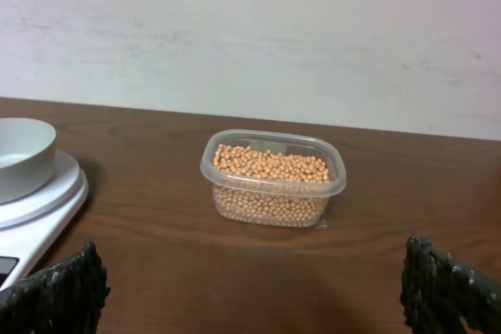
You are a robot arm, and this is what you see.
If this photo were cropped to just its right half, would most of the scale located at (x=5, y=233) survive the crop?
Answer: no
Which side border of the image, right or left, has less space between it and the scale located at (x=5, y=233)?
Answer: left
